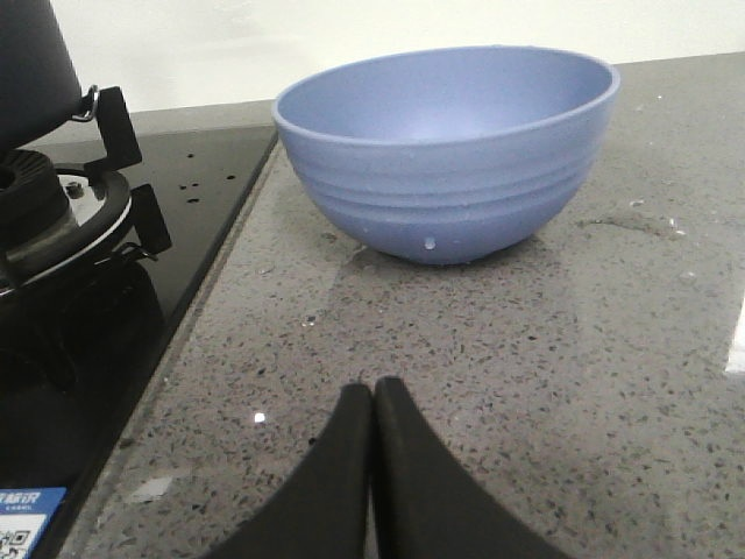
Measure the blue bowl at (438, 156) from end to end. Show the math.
Actual size ≈ 12.0 cm
Opposite edges: (295, 170), (600, 142)
Size in pixels = √((600 − 295)² + (170 − 142)²) = 306 px
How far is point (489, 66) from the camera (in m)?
0.307
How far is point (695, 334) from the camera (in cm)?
20.7
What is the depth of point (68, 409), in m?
0.198
